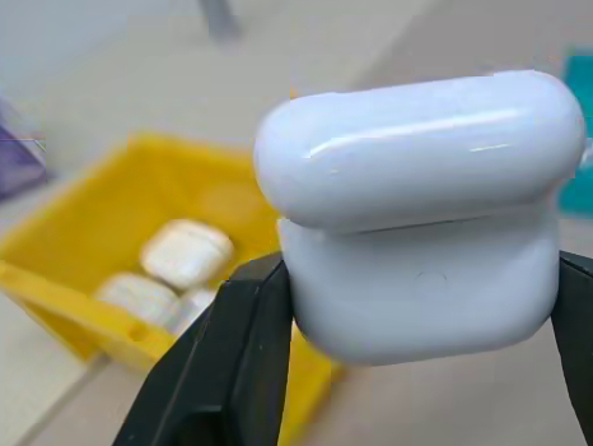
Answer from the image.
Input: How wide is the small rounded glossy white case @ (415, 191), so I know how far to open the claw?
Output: 4.9 cm.
